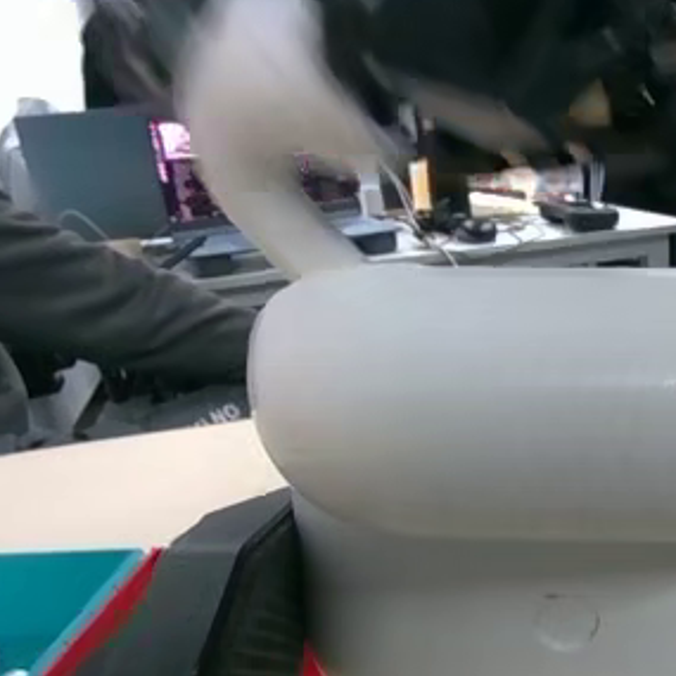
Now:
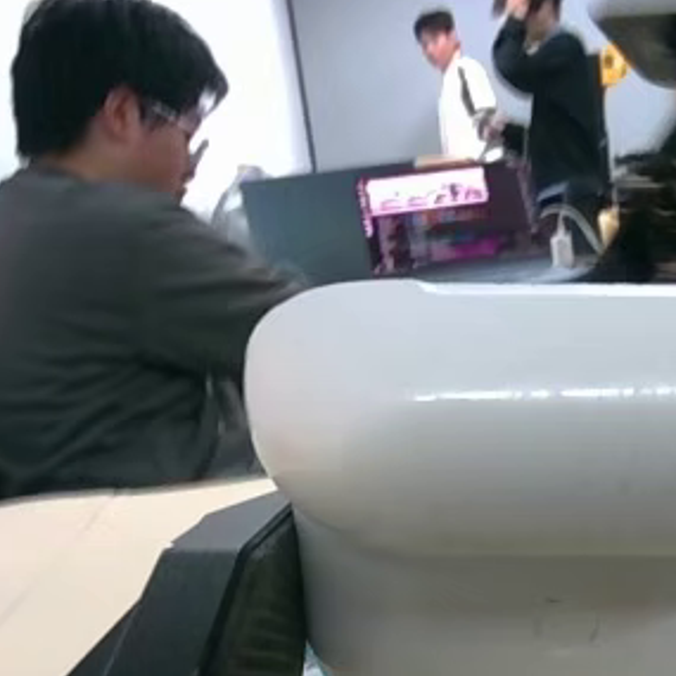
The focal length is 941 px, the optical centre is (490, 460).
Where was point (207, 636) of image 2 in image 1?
on the gripper
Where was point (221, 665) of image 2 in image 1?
on the gripper
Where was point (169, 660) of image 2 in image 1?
on the gripper
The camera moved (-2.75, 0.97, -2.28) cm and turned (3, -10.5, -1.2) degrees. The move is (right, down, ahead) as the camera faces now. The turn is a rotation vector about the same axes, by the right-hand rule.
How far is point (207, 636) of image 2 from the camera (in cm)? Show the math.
Same point in image 1: it moves with the camera, so can't triangulate
Estimated depth ~ 7.1 cm
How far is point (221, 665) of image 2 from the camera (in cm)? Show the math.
Same point in image 1: it moves with the camera, so can't triangulate
Estimated depth ~ 7.0 cm
